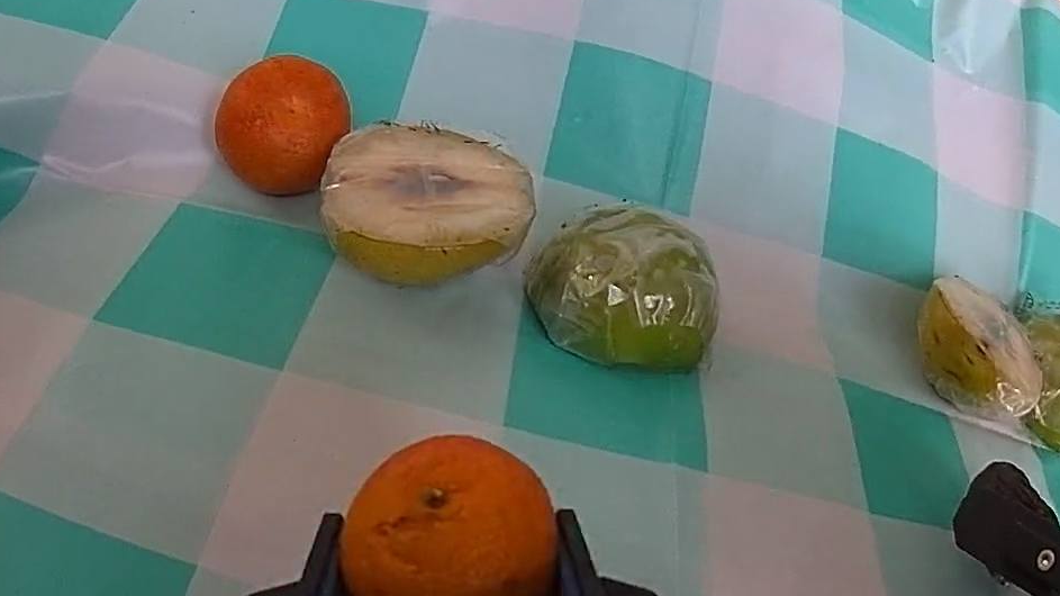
In real life, the bigger of the cut half fruit located at (420,205) and the small orange located at (445,550) is the cut half fruit.
the small orange located at (445,550) is the destination; in depth from the camera, the cut half fruit located at (420,205) goes closer
the on-screen vertical direction for getting the small orange located at (445,550) to the cut half fruit located at (420,205) is up
